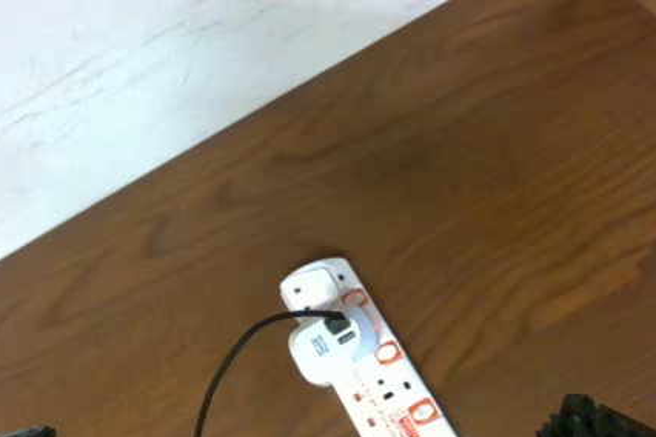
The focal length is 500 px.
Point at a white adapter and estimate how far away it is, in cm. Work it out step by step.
Pixel: (347, 353)
Opposite edges: (357, 428), (424, 384)
Size in the image = √((424 − 357)² + (428 − 384)²) = 80 px
Actual size ≈ 6.5 cm
Depth = focal length × actual size / size in the image = 500 × 6.5 / 80 = 40.6 cm
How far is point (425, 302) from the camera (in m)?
0.447
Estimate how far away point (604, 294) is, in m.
0.414
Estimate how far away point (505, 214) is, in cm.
45.6
